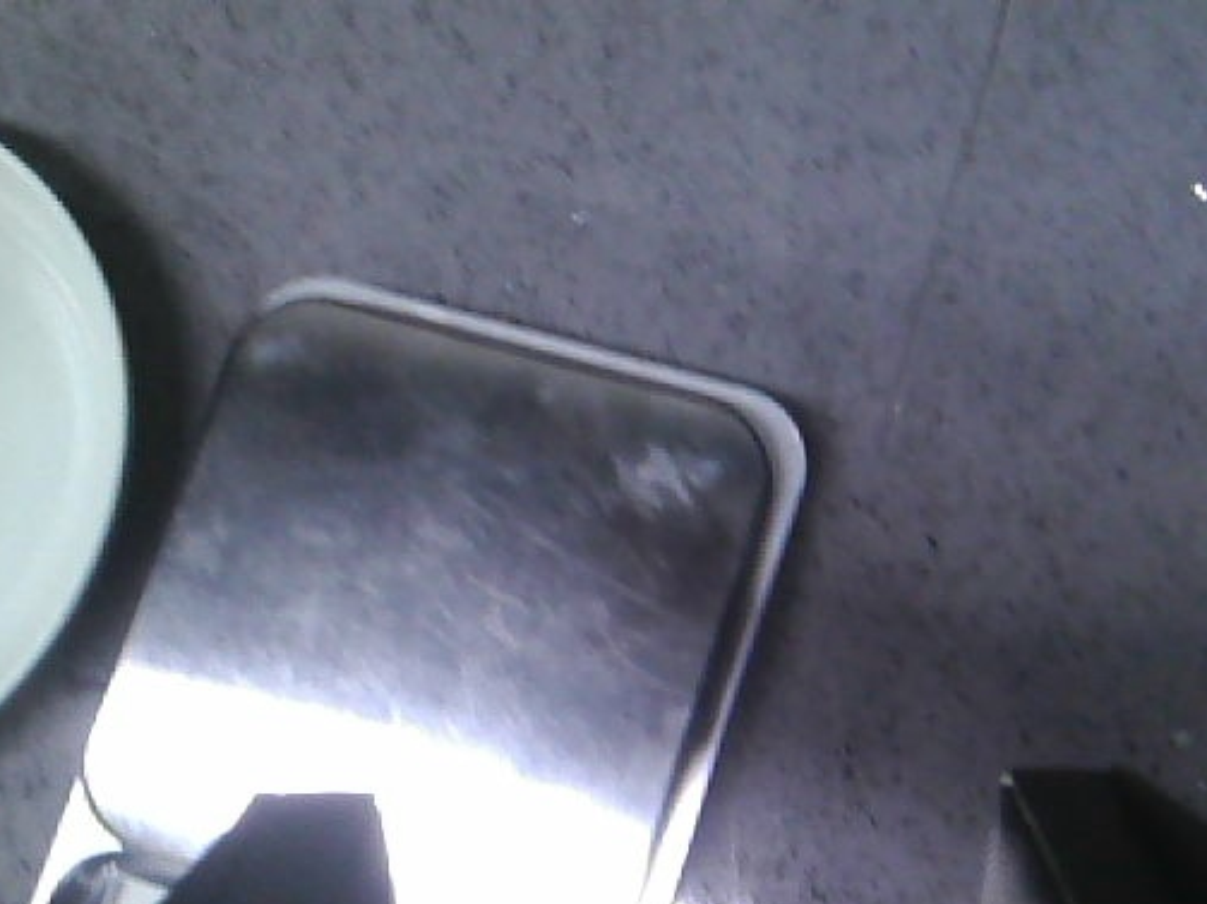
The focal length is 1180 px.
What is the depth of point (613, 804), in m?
0.267
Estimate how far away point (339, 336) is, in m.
0.284
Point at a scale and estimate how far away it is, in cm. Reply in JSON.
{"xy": [464, 569], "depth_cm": 27.5}
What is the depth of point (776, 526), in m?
0.275
